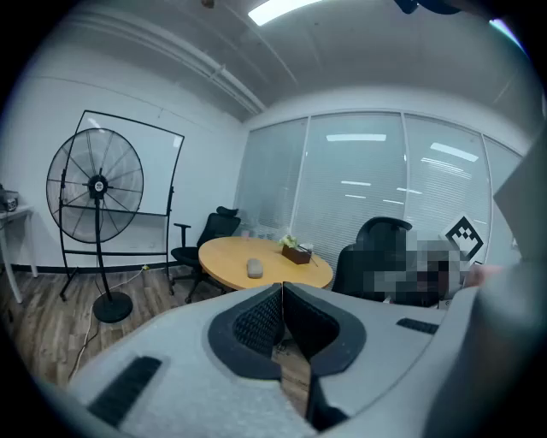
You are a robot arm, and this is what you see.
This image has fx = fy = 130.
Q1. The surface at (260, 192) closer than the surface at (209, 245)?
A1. No.

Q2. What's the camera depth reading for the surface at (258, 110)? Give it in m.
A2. 1.82 metres.

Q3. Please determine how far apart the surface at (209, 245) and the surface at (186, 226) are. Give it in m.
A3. 0.75 metres.

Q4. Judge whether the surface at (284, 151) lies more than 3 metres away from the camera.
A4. No.

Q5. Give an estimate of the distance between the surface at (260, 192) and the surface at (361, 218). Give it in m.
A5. 1.27 metres.

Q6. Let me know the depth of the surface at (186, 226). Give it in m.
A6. 1.36 metres.

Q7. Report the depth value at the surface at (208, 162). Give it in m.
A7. 1.71 metres.

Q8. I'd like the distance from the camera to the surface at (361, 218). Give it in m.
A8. 1.07 metres.

